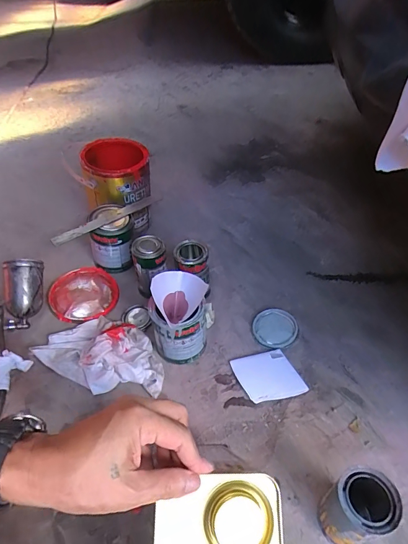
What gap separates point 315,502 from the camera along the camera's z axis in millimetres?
529

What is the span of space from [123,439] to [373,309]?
659 mm

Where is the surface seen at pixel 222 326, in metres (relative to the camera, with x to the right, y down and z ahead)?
(0.041, 0.118, 0.754)

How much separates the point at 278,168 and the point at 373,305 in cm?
54.7

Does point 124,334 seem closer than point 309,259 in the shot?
Yes

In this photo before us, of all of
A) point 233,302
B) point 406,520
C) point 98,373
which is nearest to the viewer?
point 406,520

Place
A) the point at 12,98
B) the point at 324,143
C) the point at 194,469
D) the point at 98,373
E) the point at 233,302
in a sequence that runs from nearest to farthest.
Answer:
the point at 194,469 → the point at 98,373 → the point at 233,302 → the point at 324,143 → the point at 12,98

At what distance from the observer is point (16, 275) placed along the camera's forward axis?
2.310ft

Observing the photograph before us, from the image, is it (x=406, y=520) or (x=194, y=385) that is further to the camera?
(x=194, y=385)

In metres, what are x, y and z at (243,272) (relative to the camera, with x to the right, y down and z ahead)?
(0.096, 0.002, 0.852)

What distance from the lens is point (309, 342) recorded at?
0.710 meters

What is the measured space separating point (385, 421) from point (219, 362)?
0.308m

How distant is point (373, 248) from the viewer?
896mm

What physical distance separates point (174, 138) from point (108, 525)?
3.626ft

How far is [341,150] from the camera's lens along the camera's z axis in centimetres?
108.9

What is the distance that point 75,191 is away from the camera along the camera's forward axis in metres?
0.919

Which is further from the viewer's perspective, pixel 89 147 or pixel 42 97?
pixel 42 97

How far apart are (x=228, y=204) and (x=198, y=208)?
0.291ft

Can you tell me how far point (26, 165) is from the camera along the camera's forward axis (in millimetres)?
1082

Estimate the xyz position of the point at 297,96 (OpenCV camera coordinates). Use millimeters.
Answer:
(404, -762, 1520)

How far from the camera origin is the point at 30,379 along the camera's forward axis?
2.210ft

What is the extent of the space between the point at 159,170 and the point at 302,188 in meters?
0.455

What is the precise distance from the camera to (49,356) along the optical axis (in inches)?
26.87
